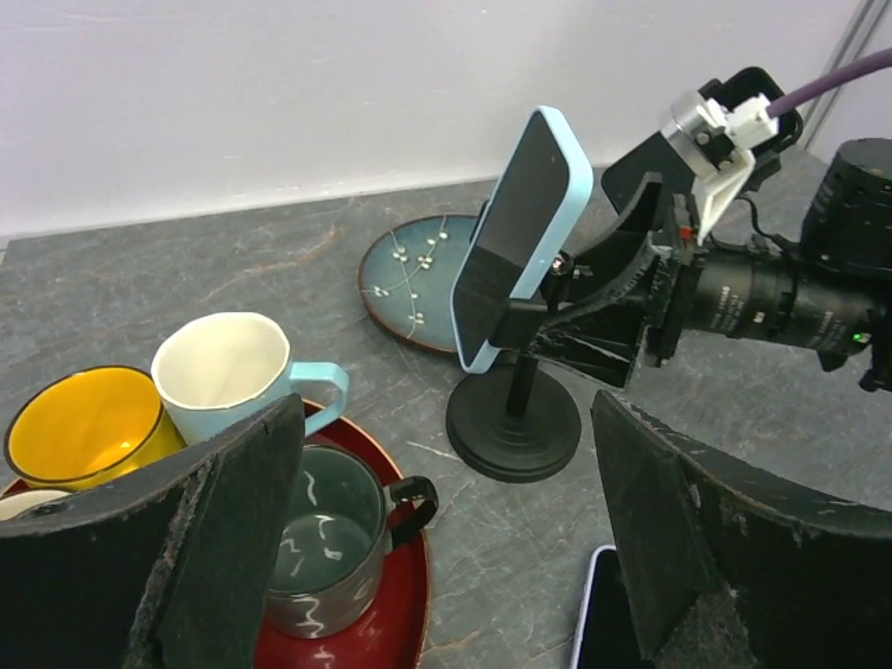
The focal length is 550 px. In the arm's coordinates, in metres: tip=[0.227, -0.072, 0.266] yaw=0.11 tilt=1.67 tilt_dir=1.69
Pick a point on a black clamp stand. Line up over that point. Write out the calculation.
Black clamp stand: at (513, 416)
Spot straight below the gripper: below the image
Gap right in the image ≈ 0.062 m
Gap up in the image ≈ 0.177 m
Image right, in the arm's axes = (cos(yaw), sin(yaw)) = (cos(0.11), sin(0.11)) = (0.994, 0.110)
Image up, in the arm's axes = (-sin(yaw), cos(yaw)) = (-0.110, 0.994)
Move = gap right × image right + gap up × image up = 0.062 × (0.994, 0.110) + 0.177 × (-0.110, 0.994) = (0.042, 0.183) m
Goal = tip + move = (0.227, -0.072) + (0.042, 0.183) = (0.269, 0.111) m
Distance to move = √(0.042² + 0.183²) = 0.188 m
Lined up already (within 0.02 m)? 0.188 ≥ 0.02, so no
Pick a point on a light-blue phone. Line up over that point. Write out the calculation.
Light-blue phone: at (519, 230)
Spot straight below the gripper: below the image
Gap right in the image ≈ 0.038 m
Gap up in the image ≈ 0.157 m
Image right, in the arm's axes = (cos(yaw), sin(yaw)) = (cos(0.11), sin(0.11)) = (0.994, 0.110)
Image up, in the arm's axes = (-sin(yaw), cos(yaw)) = (-0.110, 0.994)
Move = gap right × image right + gap up × image up = 0.038 × (0.994, 0.110) + 0.157 × (-0.110, 0.994) = (0.021, 0.160) m
Goal = tip + move = (0.227, -0.072) + (0.021, 0.160) = (0.248, 0.088) m
Distance to move = √(0.021² + 0.160²) = 0.161 m
Lined up already (within 0.02 m)? 0.161 ≥ 0.02, so no
